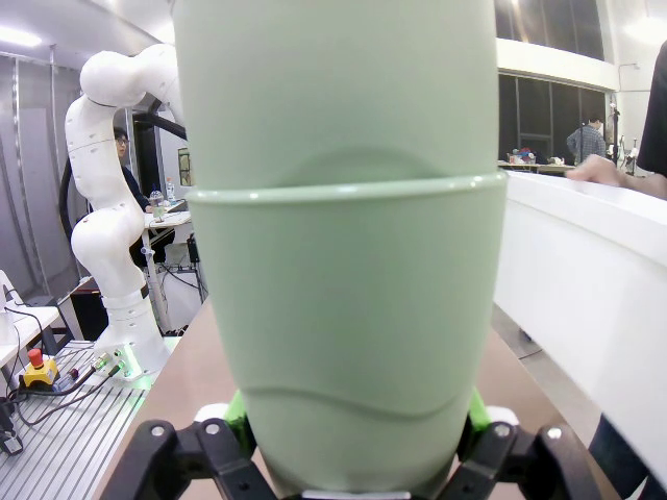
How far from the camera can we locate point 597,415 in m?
1.47

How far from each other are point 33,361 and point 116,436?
12.92 inches

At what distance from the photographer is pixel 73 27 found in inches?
93.04

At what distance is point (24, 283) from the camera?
2.63 metres

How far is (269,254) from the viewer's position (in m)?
0.07

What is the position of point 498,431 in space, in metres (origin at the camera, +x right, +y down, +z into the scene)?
(0.048, 0.049, 0.094)

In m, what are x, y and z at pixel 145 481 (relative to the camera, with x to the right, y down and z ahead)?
(-0.047, 0.055, 0.074)

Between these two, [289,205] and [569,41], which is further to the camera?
[569,41]

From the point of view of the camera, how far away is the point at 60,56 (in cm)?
274.3

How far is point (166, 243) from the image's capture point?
8.402 ft

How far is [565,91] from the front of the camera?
16.507ft

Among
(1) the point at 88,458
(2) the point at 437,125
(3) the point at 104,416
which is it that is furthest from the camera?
(3) the point at 104,416

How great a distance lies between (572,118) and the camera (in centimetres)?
522.1

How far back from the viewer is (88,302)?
2027 mm

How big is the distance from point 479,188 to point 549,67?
21.066 feet

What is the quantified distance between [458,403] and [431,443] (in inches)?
0.49

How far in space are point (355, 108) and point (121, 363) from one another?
89.2 centimetres

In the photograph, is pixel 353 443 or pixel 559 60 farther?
pixel 559 60

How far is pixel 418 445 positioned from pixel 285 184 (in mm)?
70

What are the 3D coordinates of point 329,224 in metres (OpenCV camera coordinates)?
(-0.001, -0.006, 0.062)

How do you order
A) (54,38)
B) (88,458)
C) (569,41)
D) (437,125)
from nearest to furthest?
1. (437,125)
2. (88,458)
3. (54,38)
4. (569,41)

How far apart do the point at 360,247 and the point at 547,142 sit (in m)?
6.74

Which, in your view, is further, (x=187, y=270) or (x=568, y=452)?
(x=187, y=270)
